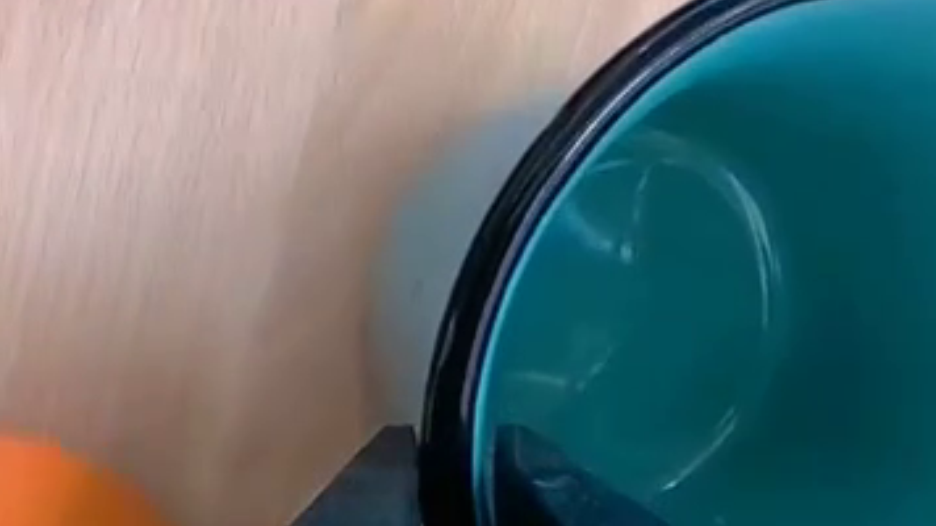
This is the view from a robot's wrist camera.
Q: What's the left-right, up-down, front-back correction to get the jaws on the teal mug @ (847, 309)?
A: Right 7.2 cm, up 0.5 cm, forward 5.2 cm.
